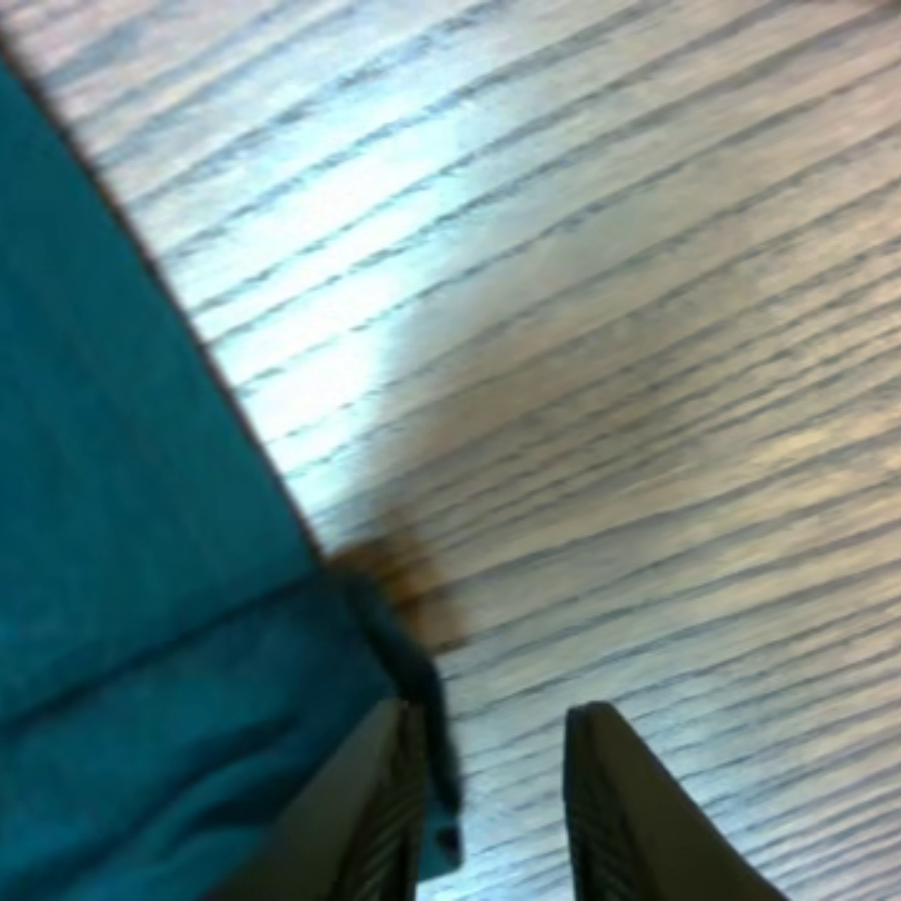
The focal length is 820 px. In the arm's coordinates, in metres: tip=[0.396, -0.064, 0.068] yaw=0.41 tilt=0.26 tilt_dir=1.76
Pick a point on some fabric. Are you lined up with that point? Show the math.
Fabric: pixel (43, 661)
Going straight down, the gripper lands at: (471, 554)
Error right in the picture ≈ -0.088 m
Error up in the picture ≈ -0.023 m
Picture right, in the arm's axes = (cos(yaw), sin(yaw)) = (cos(0.41), sin(0.41)) = (0.917, 0.399)
Picture up, in the arm's axes = (-sin(yaw), cos(yaw)) = (-0.399, 0.917)
Move = error right × picture right + error up × picture up = -0.088 × (0.917, 0.399) + (-0.023) × (-0.399, 0.917) = (-0.072, -0.056) m
Goal = tip + move = (0.396, -0.064) + (-0.072, -0.056) = (0.324, -0.120) m
Length of the move = √((-0.072)² + (-0.056)²) = 0.091 m
Lined up (within 0.02 m)? 0.091 ≥ 0.02, so no
